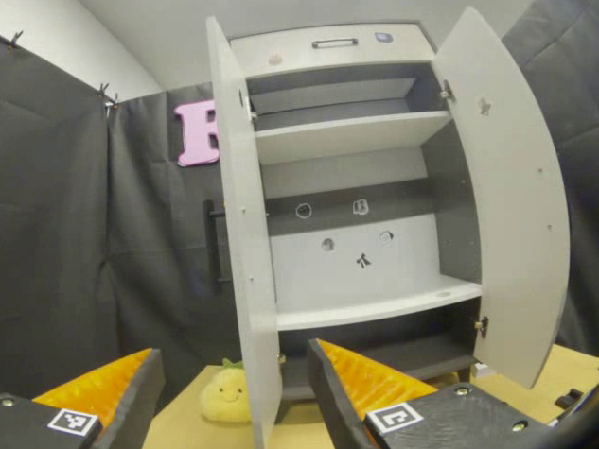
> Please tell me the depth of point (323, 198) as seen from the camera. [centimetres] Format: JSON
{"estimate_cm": 75.9}
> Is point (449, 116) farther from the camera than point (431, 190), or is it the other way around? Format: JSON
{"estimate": "point (431, 190)"}
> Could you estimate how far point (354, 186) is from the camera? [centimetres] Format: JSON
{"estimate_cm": 75.6}
